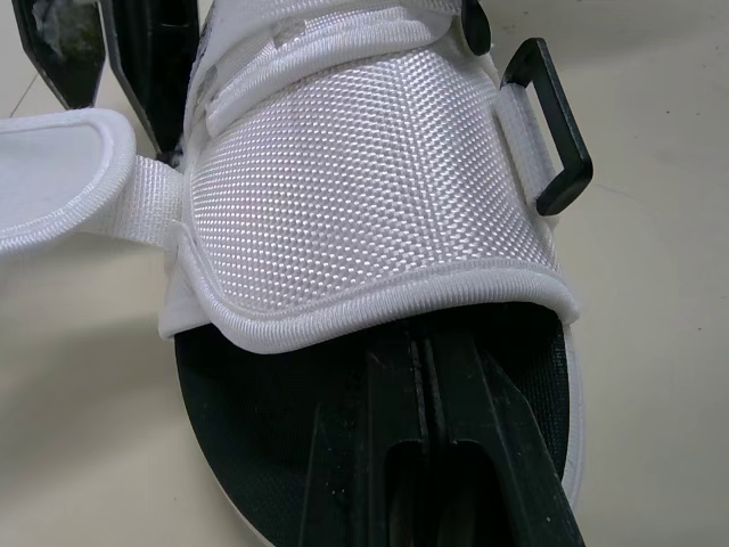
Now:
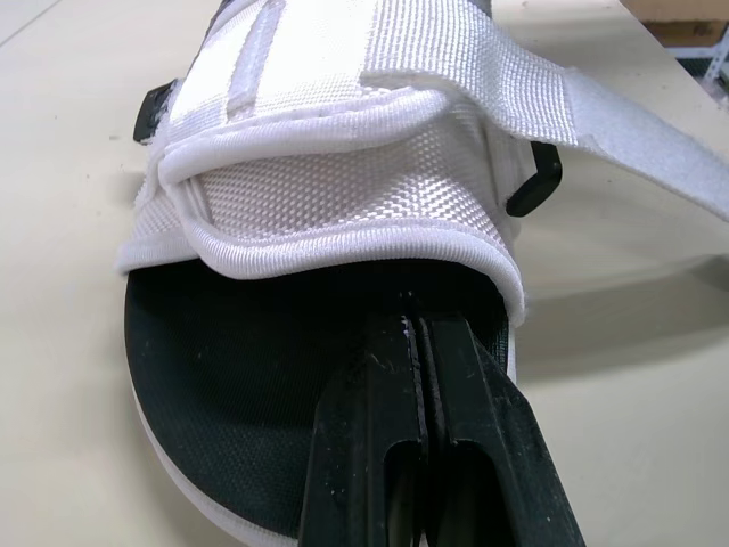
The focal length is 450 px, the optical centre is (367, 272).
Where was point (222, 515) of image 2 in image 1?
out of view
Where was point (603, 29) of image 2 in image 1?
out of view
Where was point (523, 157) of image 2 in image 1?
[546, 148]
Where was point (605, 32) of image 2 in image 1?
out of view
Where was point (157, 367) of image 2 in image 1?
[217, 418]
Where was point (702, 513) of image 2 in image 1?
out of view
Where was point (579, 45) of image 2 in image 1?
out of view
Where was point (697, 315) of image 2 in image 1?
out of view
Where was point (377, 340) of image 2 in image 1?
on the gripper
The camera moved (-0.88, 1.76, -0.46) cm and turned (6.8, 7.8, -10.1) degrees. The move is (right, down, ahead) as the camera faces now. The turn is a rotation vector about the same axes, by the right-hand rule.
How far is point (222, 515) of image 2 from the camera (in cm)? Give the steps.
Match in image 1: out of view, so can't triangulate
Depth ≈ 8.5 cm
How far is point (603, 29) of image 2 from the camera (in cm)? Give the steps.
Match in image 1: out of view, so can't triangulate
Depth ≈ 24.3 cm
